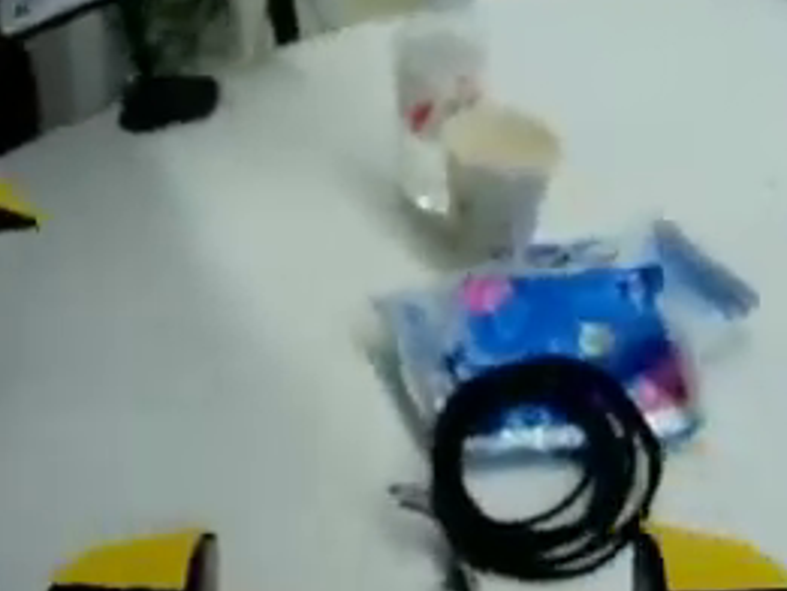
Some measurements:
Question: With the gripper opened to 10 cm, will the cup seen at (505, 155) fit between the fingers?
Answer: Yes.

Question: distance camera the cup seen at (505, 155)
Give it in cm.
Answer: 39.0 cm.

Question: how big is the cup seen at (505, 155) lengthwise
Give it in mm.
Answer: 94 mm.

